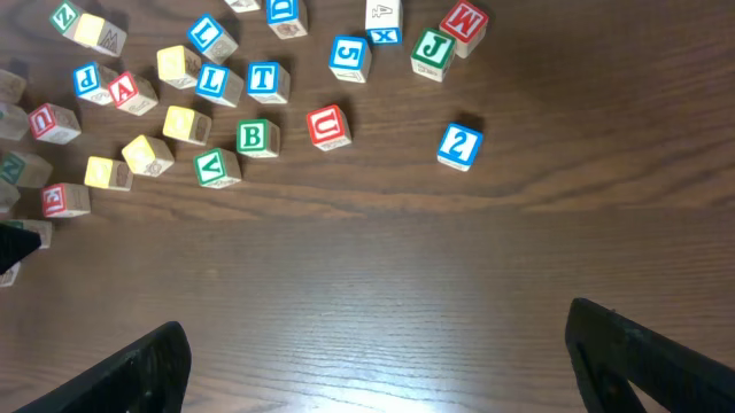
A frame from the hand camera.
Relative to the yellow block at (98, 176), where is the yellow cube at (146, 154) along the camera's left/right, up/down and forward/back axes?

0.056 metres right, 0.021 metres up, 0.011 metres back

Is the yellow cube at (146, 154) narrower than a width of 0.078 metres?

yes

